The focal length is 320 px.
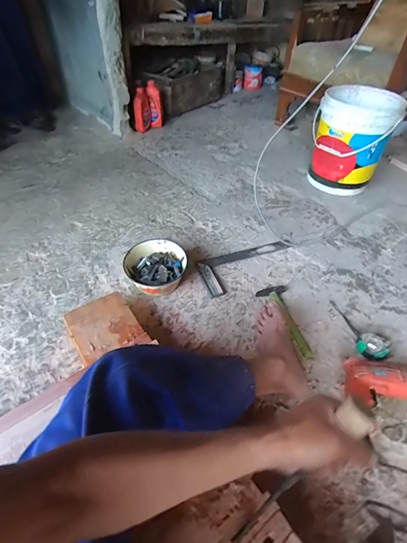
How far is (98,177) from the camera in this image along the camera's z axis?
1399mm

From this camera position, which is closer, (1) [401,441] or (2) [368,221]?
(1) [401,441]

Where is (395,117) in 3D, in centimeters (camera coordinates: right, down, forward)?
(70.9, -56.7, 114.2)

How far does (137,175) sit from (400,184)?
1210 millimetres

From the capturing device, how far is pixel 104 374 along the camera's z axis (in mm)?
463

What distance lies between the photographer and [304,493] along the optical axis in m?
0.637

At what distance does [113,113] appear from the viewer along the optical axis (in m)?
1.654

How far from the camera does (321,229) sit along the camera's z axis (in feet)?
3.928

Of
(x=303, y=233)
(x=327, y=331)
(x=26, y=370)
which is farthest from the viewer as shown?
(x=303, y=233)

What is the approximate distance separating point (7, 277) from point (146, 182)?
0.679 m

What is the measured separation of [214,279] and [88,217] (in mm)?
559

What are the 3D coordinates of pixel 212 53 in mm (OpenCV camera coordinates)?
(70, -1652, 2328)

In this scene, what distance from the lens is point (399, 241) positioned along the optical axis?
1168mm

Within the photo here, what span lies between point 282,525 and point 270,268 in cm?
68.0

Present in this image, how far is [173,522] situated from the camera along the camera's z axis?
1.580ft

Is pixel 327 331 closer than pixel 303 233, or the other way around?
pixel 327 331

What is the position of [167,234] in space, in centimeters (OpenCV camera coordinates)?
(-13.2, -13.9, 116.5)

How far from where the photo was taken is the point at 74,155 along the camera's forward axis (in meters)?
1.542

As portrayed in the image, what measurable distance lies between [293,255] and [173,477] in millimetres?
864

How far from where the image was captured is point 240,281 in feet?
3.311

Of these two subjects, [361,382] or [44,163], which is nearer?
[361,382]

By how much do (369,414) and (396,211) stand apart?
119.5cm

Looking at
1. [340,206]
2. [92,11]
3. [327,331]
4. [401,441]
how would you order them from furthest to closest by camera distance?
1. [92,11]
2. [340,206]
3. [327,331]
4. [401,441]
